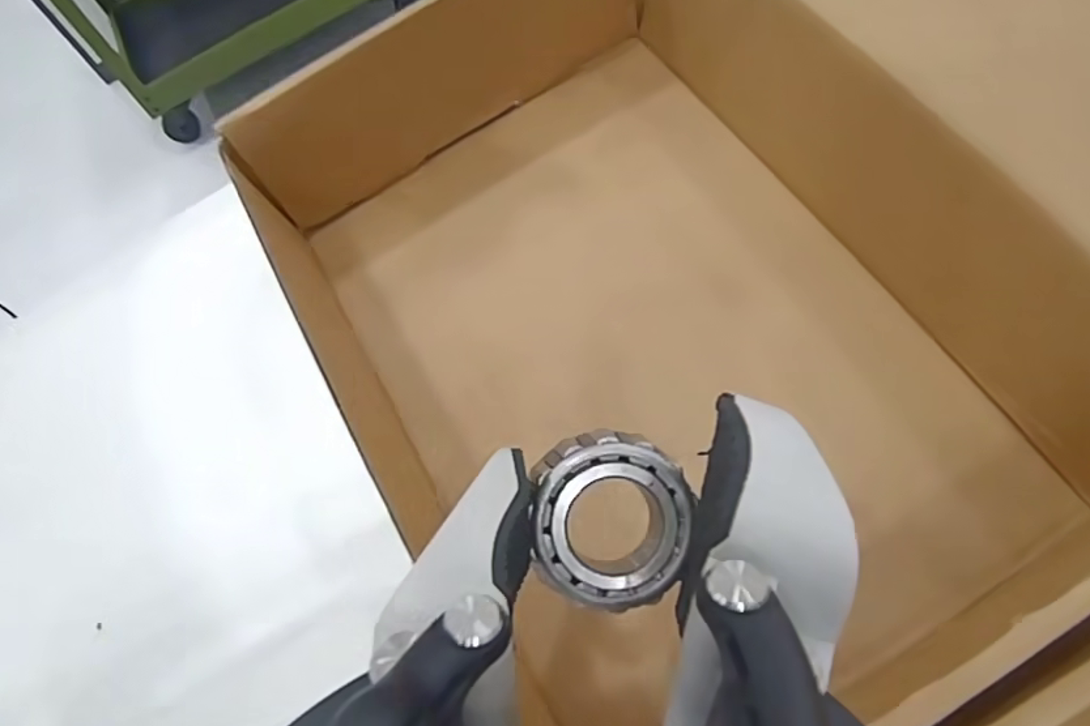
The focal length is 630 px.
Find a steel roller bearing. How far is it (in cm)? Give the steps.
Pixel: (616, 586)
Opposite edges: (611, 432), (617, 611)
Size in the image = √((617 − 611)² + (611 − 432)²) = 179 px
Physical size ≈ 3.4 cm
Distance = focal length × physical size / size in the image = 630 × 3.4 / 179 = 12.0 cm
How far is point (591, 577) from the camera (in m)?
0.117
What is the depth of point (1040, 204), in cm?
18.0
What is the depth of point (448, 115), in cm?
29.5
